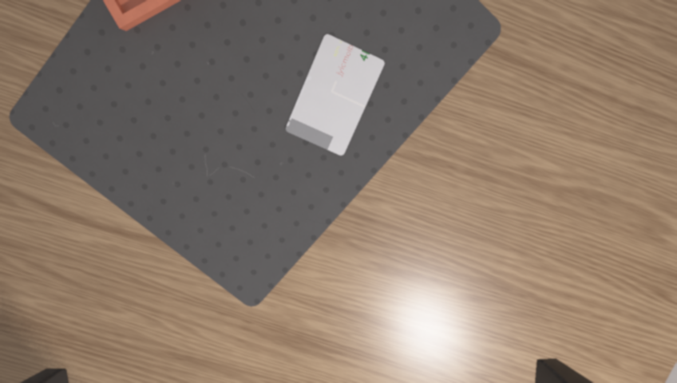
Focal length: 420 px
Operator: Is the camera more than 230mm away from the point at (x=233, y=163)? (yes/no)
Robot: yes
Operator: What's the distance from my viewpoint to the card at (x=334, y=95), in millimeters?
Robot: approximately 353mm
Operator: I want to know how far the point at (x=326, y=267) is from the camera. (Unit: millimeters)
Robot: approximately 384mm
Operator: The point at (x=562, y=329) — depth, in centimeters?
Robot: approximately 40.1cm
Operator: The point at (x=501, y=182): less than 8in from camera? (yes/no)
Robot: no
